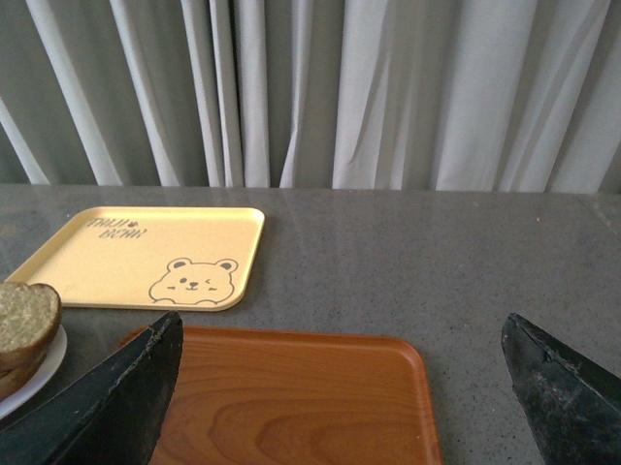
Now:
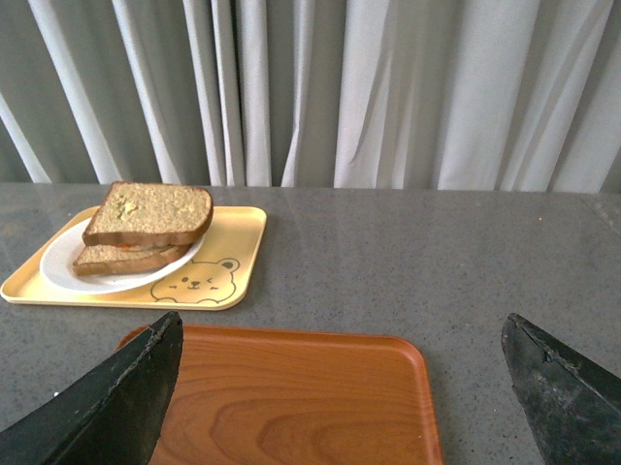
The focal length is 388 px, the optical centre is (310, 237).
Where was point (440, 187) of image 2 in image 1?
[438, 188]
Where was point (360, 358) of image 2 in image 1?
[358, 359]
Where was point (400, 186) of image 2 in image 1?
[398, 187]
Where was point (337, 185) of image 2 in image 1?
[335, 186]
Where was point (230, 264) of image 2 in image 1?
[228, 265]
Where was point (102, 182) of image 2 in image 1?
[100, 183]
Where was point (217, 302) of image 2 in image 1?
[216, 303]
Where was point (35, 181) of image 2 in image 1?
[33, 182]
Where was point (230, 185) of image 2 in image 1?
[229, 186]
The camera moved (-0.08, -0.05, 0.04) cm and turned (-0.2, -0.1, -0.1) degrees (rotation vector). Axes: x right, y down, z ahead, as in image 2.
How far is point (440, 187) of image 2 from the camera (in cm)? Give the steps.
In image 1: (438, 188)
Lens distortion: small
Without the rotation = (438, 188) rotated by (0.2, 0.1, 0.1) degrees = (439, 187)
Shift in x = 439 - 440 = -1 px, too small to triangulate
Estimated depth ≈ 67.4 cm
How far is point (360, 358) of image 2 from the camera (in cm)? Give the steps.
In image 1: (358, 359)
Lens distortion: small
Without the rotation = (358, 359) rotated by (0.2, 0.1, 0.1) degrees = (358, 358)
Shift in x = 358 - 360 = -2 px, too small to triangulate
Estimated depth ≈ 38.0 cm
